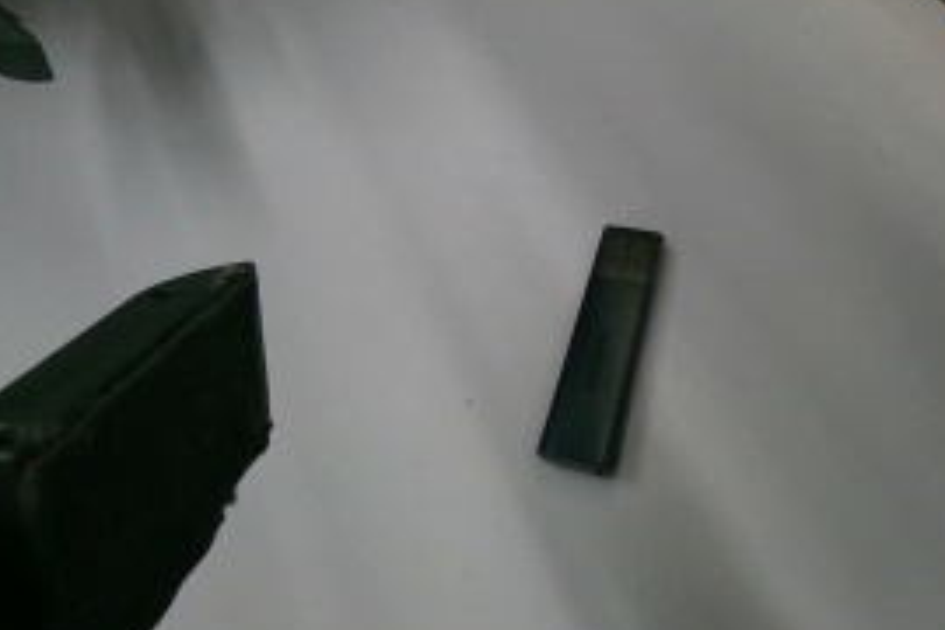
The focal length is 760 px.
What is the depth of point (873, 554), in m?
0.157
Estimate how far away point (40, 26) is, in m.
0.290
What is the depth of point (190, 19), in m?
0.281
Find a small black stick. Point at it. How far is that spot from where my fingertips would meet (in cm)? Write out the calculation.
Where the fingertips would meet: at (618, 275), depth ≈ 11.2 cm
Small black stick: at (600, 348), depth ≈ 18.0 cm
Forward = object depth − fingertip depth = 18.0 − 11.2 = 6.8 cm
Right of the fingertips ≈ 0.1 cm
Down from the fingertips ≈ 2.1 cm
Total distance = √(forward² + right² + down²) = √(6.8² + 0.1² + 2.1²) = 7.1 cm
